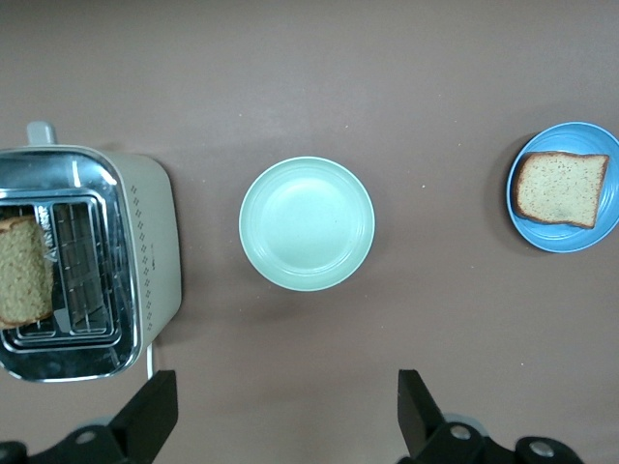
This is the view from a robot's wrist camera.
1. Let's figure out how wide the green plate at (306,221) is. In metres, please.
Best guess: 0.198 m.
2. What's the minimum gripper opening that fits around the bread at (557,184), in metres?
Best guess: 0.136 m.
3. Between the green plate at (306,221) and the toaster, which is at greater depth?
The green plate, I'd say.
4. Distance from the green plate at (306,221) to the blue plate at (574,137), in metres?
I get 0.435 m.
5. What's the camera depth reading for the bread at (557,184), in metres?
Around 0.563 m.
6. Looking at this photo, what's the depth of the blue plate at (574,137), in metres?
It's roughly 0.573 m from the lens.
